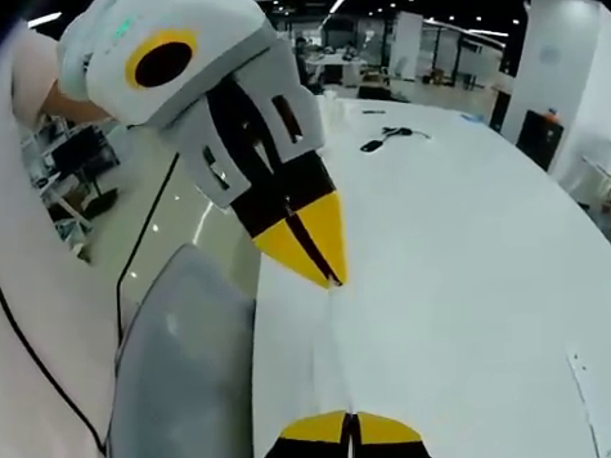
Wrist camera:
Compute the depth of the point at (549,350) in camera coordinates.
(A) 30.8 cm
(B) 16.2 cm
(A)
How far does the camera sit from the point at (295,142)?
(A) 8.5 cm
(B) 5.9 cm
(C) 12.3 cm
(C)
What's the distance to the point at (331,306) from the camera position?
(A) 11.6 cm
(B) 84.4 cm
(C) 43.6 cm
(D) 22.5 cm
(C)
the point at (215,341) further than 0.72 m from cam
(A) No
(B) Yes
(A)
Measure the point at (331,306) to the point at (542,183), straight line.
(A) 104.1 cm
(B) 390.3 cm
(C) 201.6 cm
(A)
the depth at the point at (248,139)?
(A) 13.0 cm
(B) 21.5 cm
(A)
